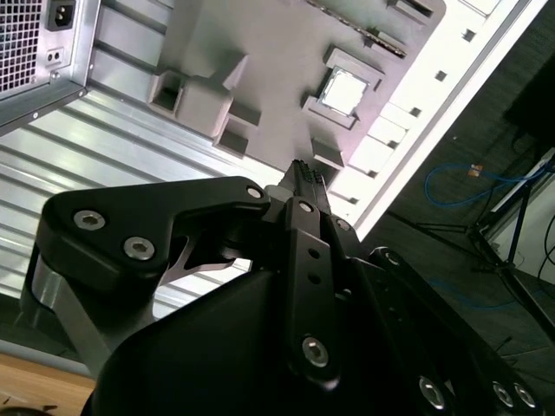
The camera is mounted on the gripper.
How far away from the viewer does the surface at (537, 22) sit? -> Depth: 102.9 cm.
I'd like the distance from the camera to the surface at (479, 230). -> Around 134.0 cm.
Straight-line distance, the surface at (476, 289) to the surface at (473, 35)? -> Just about 162.0 cm.
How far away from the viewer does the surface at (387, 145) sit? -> I'd say 37.3 cm.
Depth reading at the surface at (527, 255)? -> That's 136.2 cm.
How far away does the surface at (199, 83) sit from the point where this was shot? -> It's 20.4 cm away.
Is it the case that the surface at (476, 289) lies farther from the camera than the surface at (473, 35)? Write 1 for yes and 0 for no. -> 1
